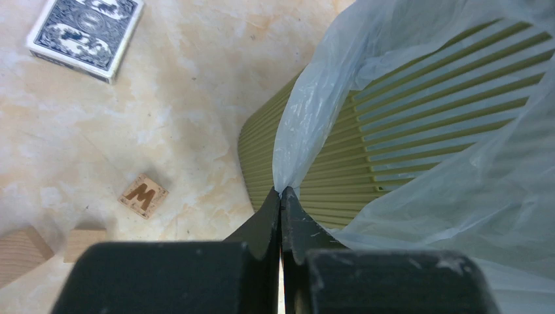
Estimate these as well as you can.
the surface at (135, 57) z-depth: 28.4 cm
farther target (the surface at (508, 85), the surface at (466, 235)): The surface at (466, 235)
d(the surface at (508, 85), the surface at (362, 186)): 8.7 cm
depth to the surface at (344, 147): 17.9 cm
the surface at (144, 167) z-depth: 27.3 cm
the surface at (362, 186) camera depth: 17.3 cm
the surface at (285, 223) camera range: 9.5 cm
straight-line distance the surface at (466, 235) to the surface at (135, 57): 31.5 cm
